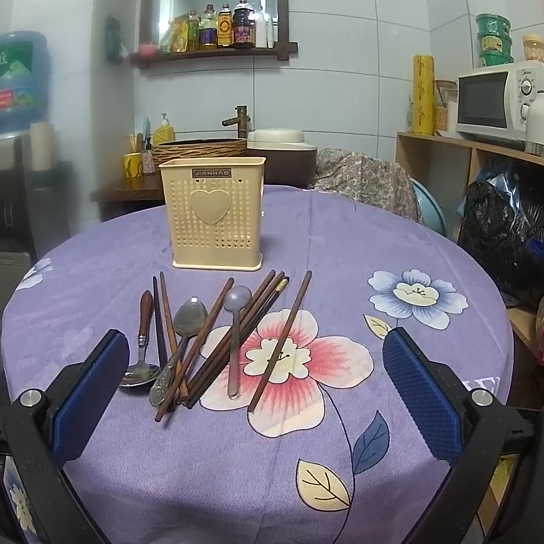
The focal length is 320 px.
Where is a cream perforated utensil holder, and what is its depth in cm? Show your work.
Position in the image: (213, 213)
Edges: (167, 213), (261, 213)
Size in the image = 261 − 167 = 94 px
Physical size ≈ 13.4 cm
Depth = focal length × physical size / size in the image = 320 × 13.4 / 94 = 45.6 cm
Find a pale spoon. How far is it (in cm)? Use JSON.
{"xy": [235, 336], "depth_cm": 30.8}
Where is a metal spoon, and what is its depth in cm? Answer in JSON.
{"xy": [182, 330], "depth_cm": 31.8}
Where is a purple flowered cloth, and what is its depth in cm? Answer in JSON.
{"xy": [357, 238], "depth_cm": 56.0}
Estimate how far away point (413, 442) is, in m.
0.18
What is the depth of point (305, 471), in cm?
16.9
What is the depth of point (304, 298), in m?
0.39
